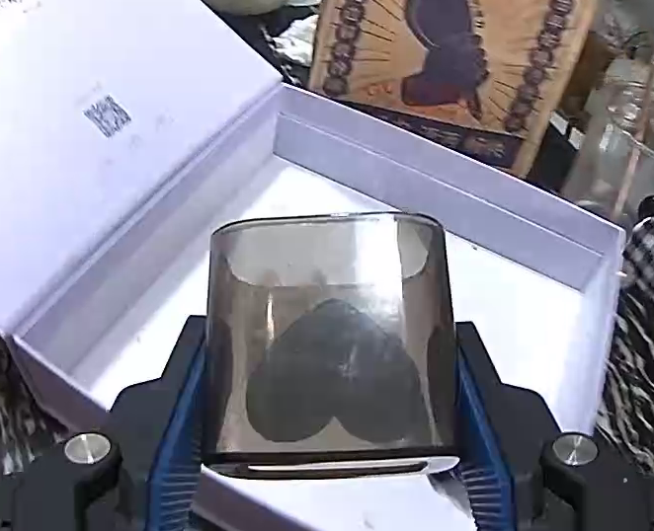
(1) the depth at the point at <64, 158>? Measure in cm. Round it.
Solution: about 25 cm
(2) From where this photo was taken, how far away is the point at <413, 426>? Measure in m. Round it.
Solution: about 0.09 m
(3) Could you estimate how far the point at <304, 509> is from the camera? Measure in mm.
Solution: about 249 mm
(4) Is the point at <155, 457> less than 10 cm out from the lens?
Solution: yes
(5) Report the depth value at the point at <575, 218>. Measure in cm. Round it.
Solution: about 32 cm
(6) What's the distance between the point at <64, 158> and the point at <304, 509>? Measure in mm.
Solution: about 188 mm
